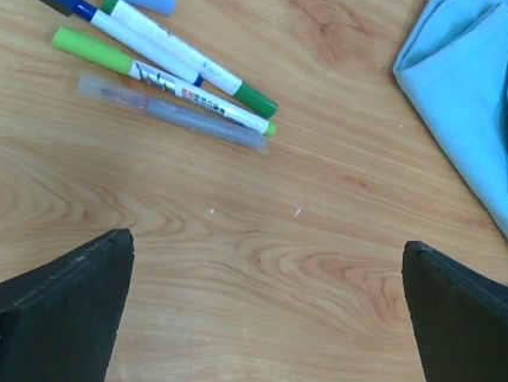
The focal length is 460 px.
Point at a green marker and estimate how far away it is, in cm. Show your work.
Location: (127, 14)
Opposite edges: (105, 0), (274, 113)
Span in pixels = √((274 - 105)² + (113 - 0)²) = 203 px
Actual span ≈ 12.1 cm
Distance from the camera = focal length × actual span / span in pixels = 460 × 12.1 / 203 = 27.4 cm
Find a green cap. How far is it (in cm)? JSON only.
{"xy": [69, 40], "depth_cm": 24.6}
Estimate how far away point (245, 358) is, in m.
0.291
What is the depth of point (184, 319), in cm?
27.3
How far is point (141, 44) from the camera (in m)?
0.267
